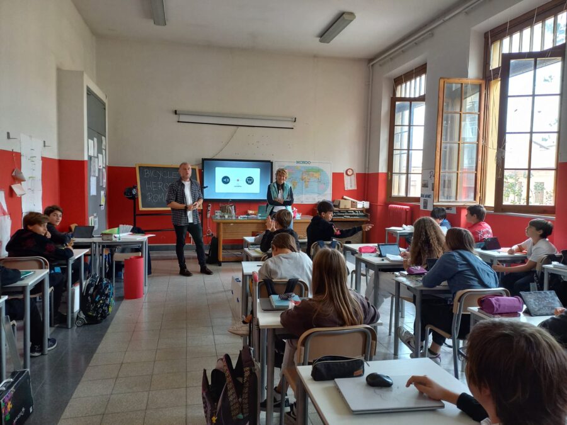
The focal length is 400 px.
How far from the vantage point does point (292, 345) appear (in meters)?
2.16

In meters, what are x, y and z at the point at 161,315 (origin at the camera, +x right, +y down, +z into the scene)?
(-1.28, 1.08, 4.20)

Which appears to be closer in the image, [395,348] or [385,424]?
[385,424]

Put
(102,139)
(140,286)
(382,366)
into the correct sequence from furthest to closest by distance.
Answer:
(102,139), (140,286), (382,366)

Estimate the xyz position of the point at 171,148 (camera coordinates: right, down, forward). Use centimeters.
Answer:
(-216, -122, 771)

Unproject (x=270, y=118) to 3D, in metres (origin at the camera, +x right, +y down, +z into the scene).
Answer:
(-0.26, -1.87, 8.01)

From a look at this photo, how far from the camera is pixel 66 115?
5.47 metres

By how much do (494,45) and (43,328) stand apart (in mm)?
6340

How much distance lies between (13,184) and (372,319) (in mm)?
3713

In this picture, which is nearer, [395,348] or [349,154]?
[395,348]

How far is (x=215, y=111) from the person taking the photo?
7852mm

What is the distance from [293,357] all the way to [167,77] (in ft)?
22.3

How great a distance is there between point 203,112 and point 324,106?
8.10 ft

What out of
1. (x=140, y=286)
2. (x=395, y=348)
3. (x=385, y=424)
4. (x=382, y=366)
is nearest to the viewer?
(x=385, y=424)

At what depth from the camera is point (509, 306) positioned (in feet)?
7.29

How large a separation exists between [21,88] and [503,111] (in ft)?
18.0

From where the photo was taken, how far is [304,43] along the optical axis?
24.7ft

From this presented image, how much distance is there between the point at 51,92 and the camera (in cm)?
513

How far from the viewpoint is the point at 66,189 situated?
5.55m

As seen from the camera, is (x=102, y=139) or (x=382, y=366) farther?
(x=102, y=139)

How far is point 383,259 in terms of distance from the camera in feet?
12.5

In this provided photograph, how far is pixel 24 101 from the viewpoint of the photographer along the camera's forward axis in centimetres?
422

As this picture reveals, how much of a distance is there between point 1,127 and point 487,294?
14.1ft
